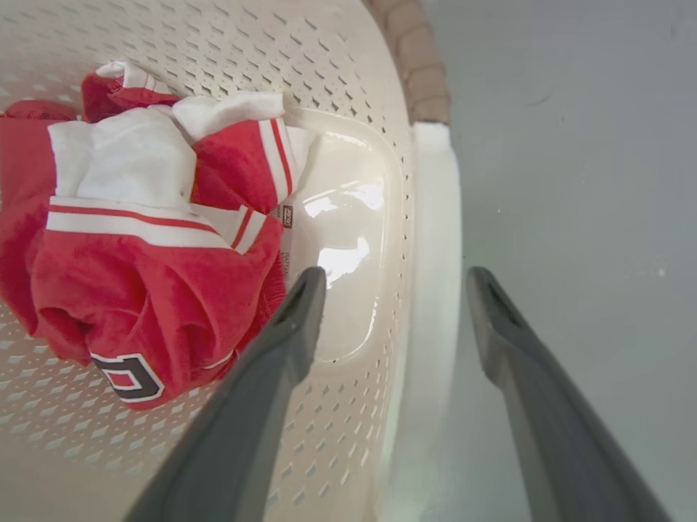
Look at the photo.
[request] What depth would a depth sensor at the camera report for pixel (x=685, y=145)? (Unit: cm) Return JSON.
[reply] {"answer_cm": 20.4}
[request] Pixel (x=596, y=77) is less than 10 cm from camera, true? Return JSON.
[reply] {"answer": false}
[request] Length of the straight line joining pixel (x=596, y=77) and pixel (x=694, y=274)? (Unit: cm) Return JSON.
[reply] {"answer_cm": 14.7}
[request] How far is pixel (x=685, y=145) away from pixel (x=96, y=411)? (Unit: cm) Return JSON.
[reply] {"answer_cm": 40.5}
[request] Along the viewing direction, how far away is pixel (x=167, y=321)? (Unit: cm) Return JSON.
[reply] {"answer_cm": 20.7}
